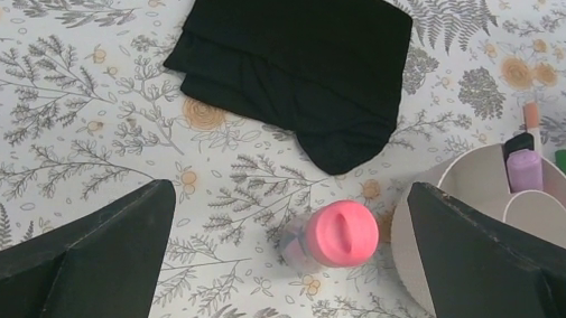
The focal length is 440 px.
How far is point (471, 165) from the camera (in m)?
0.379
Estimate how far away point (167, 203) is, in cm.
14.4
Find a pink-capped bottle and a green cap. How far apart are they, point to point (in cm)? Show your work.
Pink-capped bottle: at (337, 235), depth ≈ 27.3 cm
Green cap: at (562, 156), depth ≈ 48.0 cm
Offset across the image ≈ 27.1 cm
Depth offset = 48.0 - 27.3 = 20.7 cm
Straight-line distance = √(offset across the image² + depth offset²) = √(27.1² + 20.7²) = 34.1 cm
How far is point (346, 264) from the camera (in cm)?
27.2
